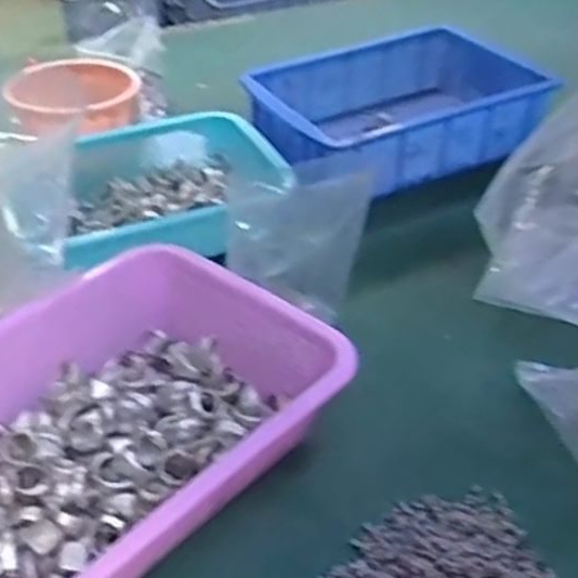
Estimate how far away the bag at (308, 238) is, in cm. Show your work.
Edges: (330, 178), (330, 324)
True size ≈ 11.9 cm
Size in the image = 324 - 178 = 146 px
Focal length ≈ 800 px
Distance from the camera = focal length * true size / size in the image = 800 * 11.9 / 146 = 65.2 cm
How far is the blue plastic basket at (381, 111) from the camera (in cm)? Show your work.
Edges: (274, 147), (558, 78)
True size ≈ 30.7 cm
Size in the image = sqrt((558 - 274)^2 + (147 - 78)^2) = 292 px
Distance from the camera = focal length * true size / size in the image = 800 * 30.7 / 292 = 84.1 cm
